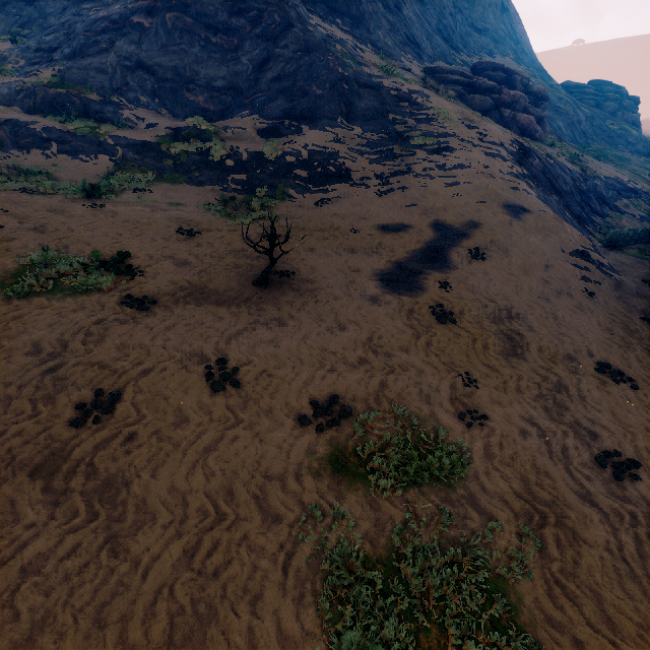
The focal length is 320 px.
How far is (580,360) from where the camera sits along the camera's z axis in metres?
7.70

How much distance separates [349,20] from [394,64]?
627 cm

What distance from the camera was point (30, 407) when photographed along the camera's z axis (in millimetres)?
4664

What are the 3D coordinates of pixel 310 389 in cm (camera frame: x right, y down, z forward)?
(-26, 113, 570)

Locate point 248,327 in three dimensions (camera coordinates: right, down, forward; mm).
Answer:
(-1657, 55, 7023)

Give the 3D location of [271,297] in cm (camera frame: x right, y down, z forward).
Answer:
(-136, -71, 828)

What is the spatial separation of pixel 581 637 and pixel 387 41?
3696 cm

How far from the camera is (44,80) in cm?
1822

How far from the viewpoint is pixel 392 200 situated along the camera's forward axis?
14.4 m

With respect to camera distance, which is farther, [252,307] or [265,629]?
[252,307]

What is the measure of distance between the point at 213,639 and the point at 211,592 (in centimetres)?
36

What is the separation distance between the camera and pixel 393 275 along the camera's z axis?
1009cm

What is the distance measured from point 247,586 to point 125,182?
55.7 ft

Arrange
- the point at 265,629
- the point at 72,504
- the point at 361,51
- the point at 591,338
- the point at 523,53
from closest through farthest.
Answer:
the point at 265,629, the point at 72,504, the point at 591,338, the point at 361,51, the point at 523,53

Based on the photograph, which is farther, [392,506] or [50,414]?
[50,414]

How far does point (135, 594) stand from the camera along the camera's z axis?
3131 millimetres

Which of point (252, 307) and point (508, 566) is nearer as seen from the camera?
point (508, 566)

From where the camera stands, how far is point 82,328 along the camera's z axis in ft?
20.6

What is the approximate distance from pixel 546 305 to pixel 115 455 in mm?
10862

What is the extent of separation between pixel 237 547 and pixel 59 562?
5.66ft

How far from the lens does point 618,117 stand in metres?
50.7

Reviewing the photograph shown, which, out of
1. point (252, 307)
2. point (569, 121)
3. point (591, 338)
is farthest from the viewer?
point (569, 121)

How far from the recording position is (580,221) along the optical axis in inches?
755
